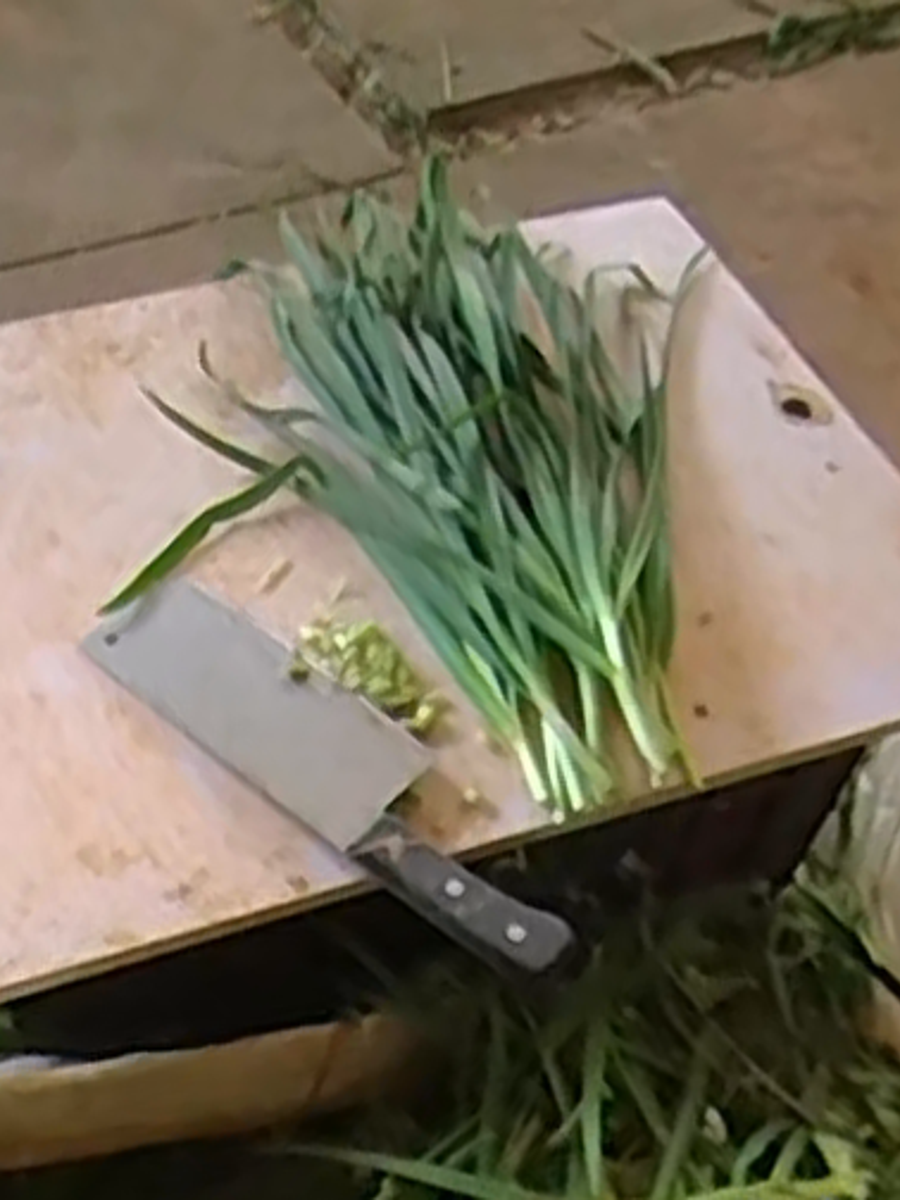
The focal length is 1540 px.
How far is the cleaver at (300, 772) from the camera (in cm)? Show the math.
Edge pixels: (120, 608), (575, 946)
Physical size ≈ 24.9 cm
Size in pixels = √((575 - 120)² + (946 - 608)²) = 567 px
Depth = focal length × physical size / size in pixels = 1540 × 24.9 / 567 = 67.6 cm
